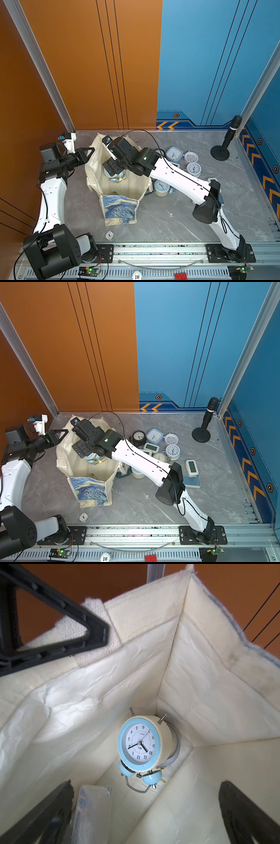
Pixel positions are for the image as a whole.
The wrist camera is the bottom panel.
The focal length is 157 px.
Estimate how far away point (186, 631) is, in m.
0.15
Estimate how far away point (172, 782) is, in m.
0.30
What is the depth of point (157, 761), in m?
0.22
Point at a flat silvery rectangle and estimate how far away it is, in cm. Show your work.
Position in the image: (94, 812)
Edge pixels: (75, 813), (110, 817)
Span in pixels = √((110 − 75)² + (817 − 813)²) = 35 px
Physical span ≈ 5.9 cm
Depth = focal length × physical span ÷ span in pixels = 157 × 5.9 ÷ 35 = 26.5 cm
